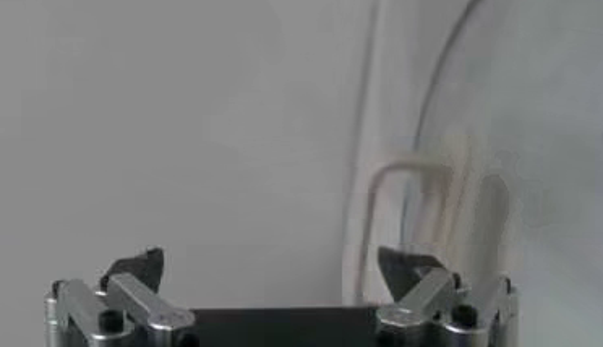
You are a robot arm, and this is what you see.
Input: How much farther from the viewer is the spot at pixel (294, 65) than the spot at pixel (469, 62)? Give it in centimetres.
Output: 31.5 centimeters
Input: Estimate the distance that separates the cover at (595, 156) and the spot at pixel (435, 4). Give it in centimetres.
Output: 23.8 centimeters
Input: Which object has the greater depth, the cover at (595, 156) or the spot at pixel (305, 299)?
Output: the spot at pixel (305, 299)
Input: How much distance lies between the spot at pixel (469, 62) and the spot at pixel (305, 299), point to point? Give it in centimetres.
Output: 47.1 centimeters
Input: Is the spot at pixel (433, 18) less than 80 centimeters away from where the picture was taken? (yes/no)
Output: yes
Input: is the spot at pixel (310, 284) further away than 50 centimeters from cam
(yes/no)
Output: yes
